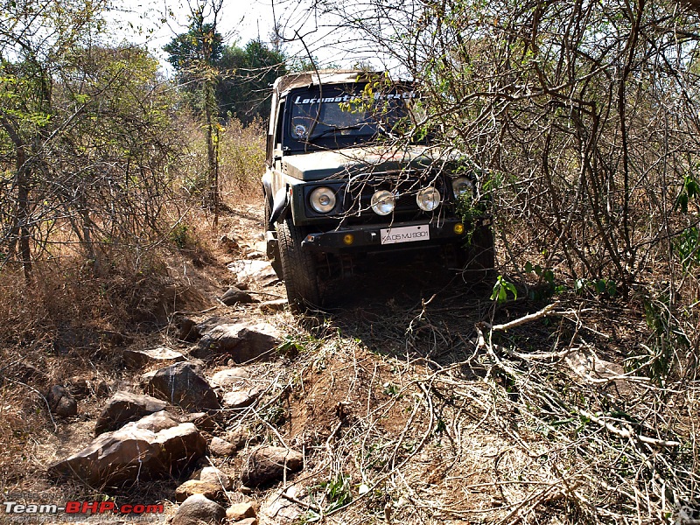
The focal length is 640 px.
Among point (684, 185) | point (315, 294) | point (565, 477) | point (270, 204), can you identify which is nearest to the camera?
point (565, 477)

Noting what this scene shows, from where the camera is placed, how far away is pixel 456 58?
4441 mm

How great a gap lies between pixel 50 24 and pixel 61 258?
6.53 ft

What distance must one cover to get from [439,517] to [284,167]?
329 centimetres

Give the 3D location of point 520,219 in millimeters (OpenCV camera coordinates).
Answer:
(1268, -323, 4766)

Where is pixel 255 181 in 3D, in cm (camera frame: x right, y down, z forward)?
(-177, -153, 1207)

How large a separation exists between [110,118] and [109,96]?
0.32m

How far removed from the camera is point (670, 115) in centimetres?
401

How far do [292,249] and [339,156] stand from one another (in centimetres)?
80

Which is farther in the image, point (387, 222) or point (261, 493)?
point (387, 222)

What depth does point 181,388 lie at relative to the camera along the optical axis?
4.05m

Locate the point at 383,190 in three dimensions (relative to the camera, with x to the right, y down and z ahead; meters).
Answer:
(0.23, -0.50, 4.42)

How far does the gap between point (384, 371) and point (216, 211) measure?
5.12 meters

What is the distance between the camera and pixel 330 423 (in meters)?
3.62

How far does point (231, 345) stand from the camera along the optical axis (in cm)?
477

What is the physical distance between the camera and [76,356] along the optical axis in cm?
450

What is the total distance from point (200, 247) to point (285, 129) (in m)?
2.23

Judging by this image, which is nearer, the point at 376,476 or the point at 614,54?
the point at 376,476

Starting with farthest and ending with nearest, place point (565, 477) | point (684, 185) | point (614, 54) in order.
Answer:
point (614, 54), point (684, 185), point (565, 477)

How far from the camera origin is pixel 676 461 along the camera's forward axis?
2.68m

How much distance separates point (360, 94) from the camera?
5375 mm

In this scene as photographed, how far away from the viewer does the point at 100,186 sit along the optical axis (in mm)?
5031
